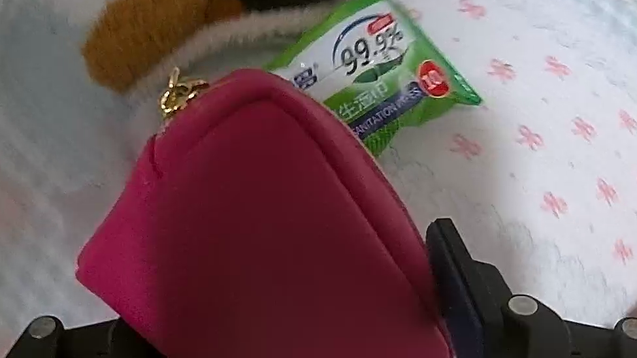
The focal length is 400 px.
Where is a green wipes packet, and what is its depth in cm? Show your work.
Position in the image: (379, 73)
Edge pixels: (323, 20), (408, 126)
Apparent size = √((408 - 323)² + (126 - 20)²) = 136 px
Actual size ≈ 5.9 cm
Distance from the camera = focal length · actual size / apparent size = 400 · 5.9 / 136 = 17.4 cm
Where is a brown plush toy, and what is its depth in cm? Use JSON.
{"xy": [139, 32], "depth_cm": 15.0}
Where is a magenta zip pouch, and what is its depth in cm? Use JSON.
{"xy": [263, 248], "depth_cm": 7.6}
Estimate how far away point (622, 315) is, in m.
0.178
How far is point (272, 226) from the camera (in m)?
0.077
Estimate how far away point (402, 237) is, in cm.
9.0
